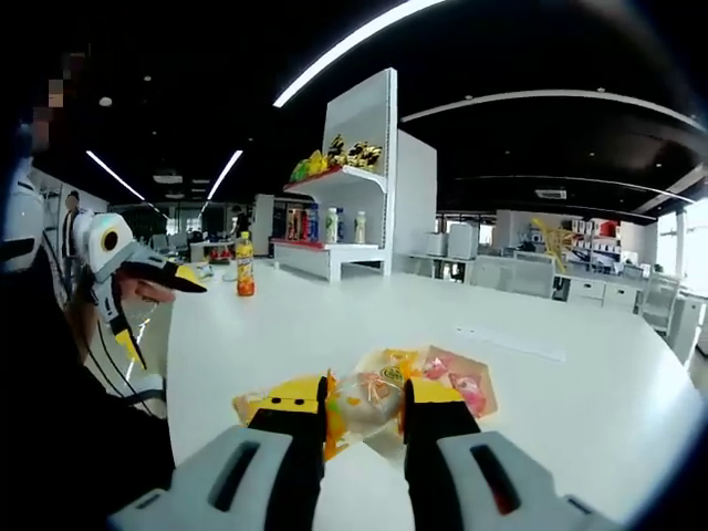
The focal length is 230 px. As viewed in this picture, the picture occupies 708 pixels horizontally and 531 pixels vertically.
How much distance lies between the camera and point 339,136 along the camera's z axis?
100.1cm

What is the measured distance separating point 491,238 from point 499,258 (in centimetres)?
636.1

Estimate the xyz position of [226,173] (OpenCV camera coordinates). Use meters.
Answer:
(-3.412, -2.316, 4.718)

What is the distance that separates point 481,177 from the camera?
4601 millimetres

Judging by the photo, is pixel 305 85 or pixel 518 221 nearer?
pixel 305 85

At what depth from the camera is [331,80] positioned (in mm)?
2106

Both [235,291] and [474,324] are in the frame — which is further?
[235,291]

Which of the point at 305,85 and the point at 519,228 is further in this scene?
the point at 519,228

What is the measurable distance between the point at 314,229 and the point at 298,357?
1.011 m

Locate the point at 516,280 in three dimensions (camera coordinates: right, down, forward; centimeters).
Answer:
(72.7, 6.7, 94.4)

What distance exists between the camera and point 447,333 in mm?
505

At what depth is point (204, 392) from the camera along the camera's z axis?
0.233m

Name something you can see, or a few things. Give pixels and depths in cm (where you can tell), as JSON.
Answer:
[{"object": "orange drink bottle", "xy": [243, 279], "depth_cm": 70.7}, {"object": "white table", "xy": [575, 387]}, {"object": "shallow tan bowl-tray", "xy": [482, 389], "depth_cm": 24.8}, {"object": "white display shelf", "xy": [354, 177], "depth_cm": 108.6}]

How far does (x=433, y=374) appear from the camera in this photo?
29.9cm

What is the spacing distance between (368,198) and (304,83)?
1.695 meters

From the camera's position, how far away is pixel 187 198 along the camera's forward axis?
4923mm

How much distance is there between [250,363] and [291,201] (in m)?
6.920

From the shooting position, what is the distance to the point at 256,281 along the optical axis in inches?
37.51
